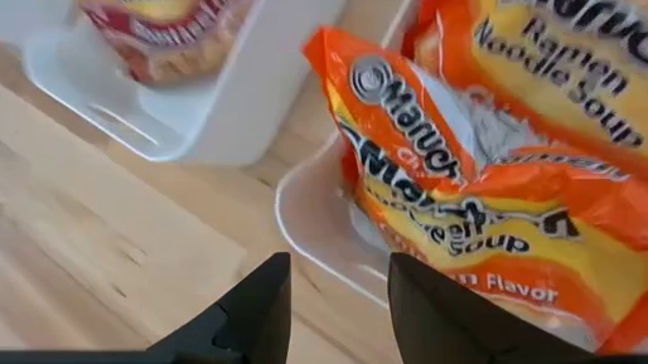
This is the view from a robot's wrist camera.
Q: Can you tell how far point [290, 130] is from the camera?
A: around 25.1 cm
Q: What depth does the camera see point [609, 183] at?
A: around 12.1 cm
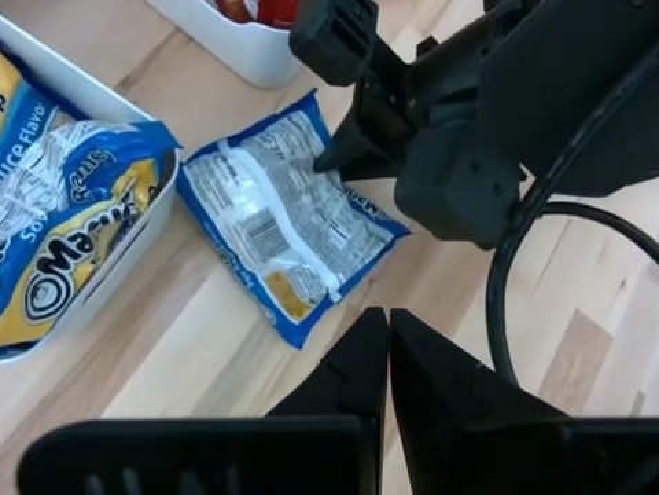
Q: Can you tell how far the packet at [286, 226] is from the camera?
A: around 31.8 cm
Q: What depth does the camera see point [613, 367] at?
A: around 39.4 cm
